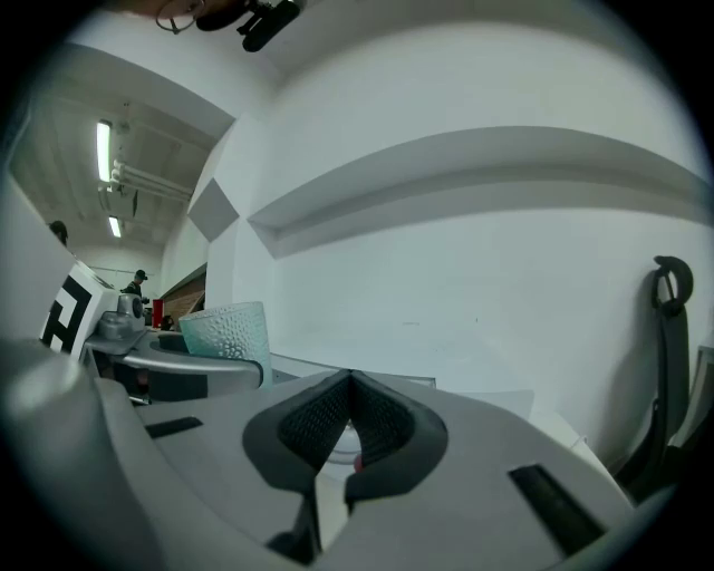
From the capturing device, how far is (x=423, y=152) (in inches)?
14.01

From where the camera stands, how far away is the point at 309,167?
45.3 cm

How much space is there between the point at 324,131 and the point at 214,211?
59.0 cm

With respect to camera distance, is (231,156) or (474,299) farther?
(231,156)

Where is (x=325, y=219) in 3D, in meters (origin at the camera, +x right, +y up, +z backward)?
(-0.121, 0.258, -0.618)

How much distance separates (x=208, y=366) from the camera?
8.0cm

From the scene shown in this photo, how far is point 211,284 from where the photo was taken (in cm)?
68.1

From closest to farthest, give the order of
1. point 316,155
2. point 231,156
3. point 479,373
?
point 479,373
point 316,155
point 231,156

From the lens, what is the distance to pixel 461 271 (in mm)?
402

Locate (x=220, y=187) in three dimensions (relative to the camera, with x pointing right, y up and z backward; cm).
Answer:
(-55.0, 39.6, -51.2)

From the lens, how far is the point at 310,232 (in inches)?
25.40

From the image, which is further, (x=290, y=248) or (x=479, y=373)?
(x=290, y=248)

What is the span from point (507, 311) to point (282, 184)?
0.776 m

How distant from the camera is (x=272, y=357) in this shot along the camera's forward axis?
27.2cm

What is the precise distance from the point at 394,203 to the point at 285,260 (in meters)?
0.500

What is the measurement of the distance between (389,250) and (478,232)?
25.5 cm

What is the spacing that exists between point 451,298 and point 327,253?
1.403 feet

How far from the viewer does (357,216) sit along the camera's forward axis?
554 millimetres

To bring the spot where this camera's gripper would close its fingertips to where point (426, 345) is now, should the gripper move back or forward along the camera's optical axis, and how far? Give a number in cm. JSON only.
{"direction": "forward", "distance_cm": 31.7}

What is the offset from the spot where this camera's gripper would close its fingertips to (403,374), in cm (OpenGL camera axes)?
(14.0, -19.8, -33.2)

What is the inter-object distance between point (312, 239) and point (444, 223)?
46.8 cm

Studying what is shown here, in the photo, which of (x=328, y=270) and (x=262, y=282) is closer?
(x=328, y=270)

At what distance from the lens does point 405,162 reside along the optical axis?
15.63 inches

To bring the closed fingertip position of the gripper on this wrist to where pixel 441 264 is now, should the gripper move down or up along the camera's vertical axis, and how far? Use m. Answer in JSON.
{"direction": "up", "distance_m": 0.110}

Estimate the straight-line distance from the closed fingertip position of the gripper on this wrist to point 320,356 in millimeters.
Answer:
515

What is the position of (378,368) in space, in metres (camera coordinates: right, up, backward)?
(0.066, -0.248, -0.473)

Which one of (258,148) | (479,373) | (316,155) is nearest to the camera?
(479,373)
